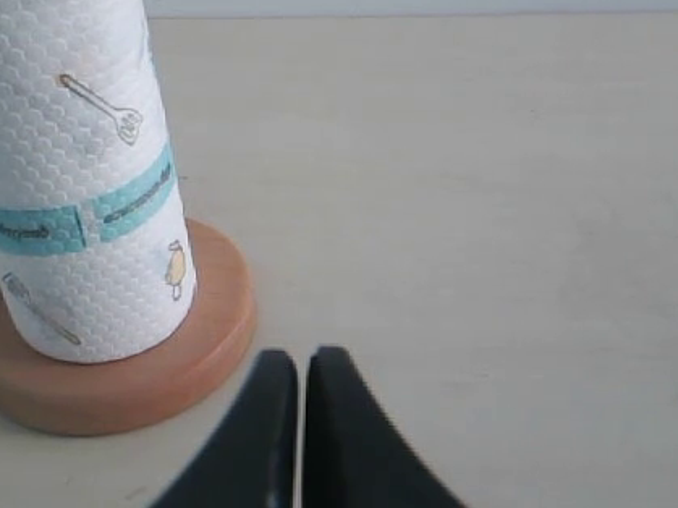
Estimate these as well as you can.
- From where this photo was taken, how far away is the spot at pixel x=576, y=120 (cm)?
- About 51.9 cm.
- ok so the spot at pixel x=568, y=418 and the spot at pixel x=246, y=230, which one is further away from the camera in this shot
- I think the spot at pixel x=246, y=230.
- The spot at pixel x=86, y=334 is how far from the camera (cm)?
- Looks like 31.8 cm.
- I'd like the distance from the camera to the spot at pixel x=196, y=96. Answer in cm.
- Maybe 55.4 cm.
- Depth to the spot at pixel x=541, y=29, please. Answer in cm.
- Maybe 63.0 cm.
